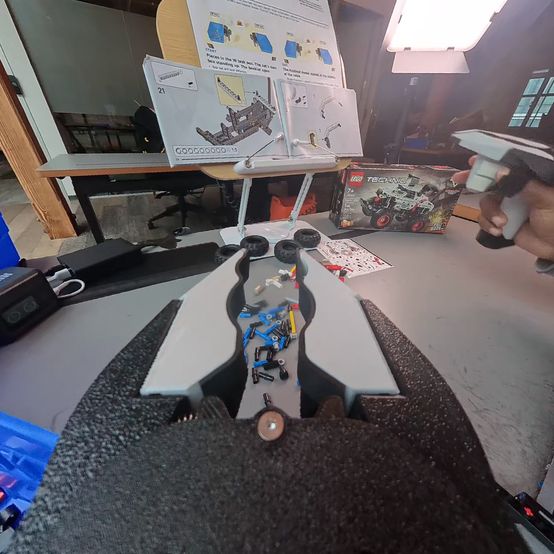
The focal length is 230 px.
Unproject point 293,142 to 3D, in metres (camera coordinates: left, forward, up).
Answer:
(-0.028, 0.406, 0.236)

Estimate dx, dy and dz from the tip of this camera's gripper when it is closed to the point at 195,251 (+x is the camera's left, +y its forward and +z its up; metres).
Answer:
(0.162, 0.309, 0.036)

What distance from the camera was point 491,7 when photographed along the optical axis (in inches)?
18.85

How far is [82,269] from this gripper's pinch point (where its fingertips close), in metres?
0.354

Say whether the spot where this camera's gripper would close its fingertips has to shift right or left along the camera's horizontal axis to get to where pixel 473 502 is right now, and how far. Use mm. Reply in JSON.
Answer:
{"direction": "right", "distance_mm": 37}

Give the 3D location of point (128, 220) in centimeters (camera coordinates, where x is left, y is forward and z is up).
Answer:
(157.3, 245.8, 59.7)

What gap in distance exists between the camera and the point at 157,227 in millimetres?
2319

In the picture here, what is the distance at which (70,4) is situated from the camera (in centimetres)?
230.4

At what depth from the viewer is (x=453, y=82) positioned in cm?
258.0

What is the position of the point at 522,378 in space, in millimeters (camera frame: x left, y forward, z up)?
(-262, 248, -108)

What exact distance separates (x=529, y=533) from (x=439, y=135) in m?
3.671

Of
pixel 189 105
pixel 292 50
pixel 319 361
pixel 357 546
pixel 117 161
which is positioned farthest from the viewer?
pixel 117 161

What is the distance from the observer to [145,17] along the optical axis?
2580 mm

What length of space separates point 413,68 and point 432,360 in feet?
2.271

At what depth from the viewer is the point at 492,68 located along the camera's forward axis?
8.896 feet

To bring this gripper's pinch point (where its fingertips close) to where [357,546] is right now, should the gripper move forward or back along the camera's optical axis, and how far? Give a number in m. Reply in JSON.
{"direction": "back", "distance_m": 0.115}

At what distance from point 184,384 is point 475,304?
0.432 meters

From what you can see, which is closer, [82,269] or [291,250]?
[82,269]

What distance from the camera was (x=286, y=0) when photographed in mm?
391

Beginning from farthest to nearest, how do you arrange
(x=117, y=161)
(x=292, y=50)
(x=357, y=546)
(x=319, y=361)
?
(x=117, y=161) → (x=292, y=50) → (x=319, y=361) → (x=357, y=546)

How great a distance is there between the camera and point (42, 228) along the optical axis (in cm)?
216.5

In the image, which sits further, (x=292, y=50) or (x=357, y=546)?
(x=292, y=50)

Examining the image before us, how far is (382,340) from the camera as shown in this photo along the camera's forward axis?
7.8 centimetres

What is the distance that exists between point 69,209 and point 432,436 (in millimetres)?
2731

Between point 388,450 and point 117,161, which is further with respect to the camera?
point 117,161

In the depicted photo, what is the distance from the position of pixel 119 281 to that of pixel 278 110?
0.382 meters

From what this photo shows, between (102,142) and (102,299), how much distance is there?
382.5 centimetres
